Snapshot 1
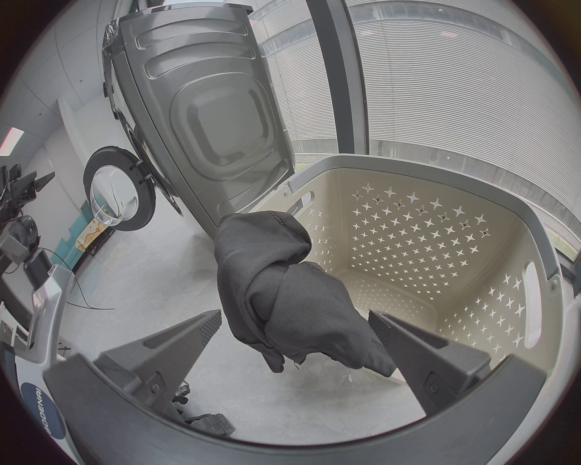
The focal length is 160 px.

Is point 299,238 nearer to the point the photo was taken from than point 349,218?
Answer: Yes.
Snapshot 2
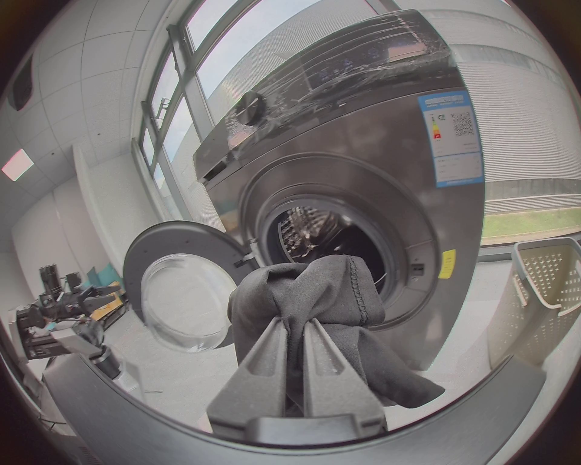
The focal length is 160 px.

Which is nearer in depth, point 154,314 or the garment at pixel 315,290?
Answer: The garment at pixel 315,290.
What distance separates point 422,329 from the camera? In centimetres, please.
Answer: ~24.4 centimeters.
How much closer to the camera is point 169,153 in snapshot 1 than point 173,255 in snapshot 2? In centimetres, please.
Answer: 10.6 centimeters.
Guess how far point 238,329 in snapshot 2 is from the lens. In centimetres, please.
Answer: ~9.2 centimeters.
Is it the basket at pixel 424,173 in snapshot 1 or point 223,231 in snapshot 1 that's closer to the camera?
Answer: Point 223,231 in snapshot 1.
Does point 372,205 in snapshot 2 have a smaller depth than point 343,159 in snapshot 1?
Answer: Yes.
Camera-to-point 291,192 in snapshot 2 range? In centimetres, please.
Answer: ~28.0 centimeters.
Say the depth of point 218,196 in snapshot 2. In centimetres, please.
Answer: ~40.3 centimeters.
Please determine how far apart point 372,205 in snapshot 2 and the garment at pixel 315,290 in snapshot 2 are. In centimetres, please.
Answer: ~18.1 centimeters.
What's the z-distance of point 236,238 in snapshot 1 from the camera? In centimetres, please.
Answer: ~14.7 centimeters.
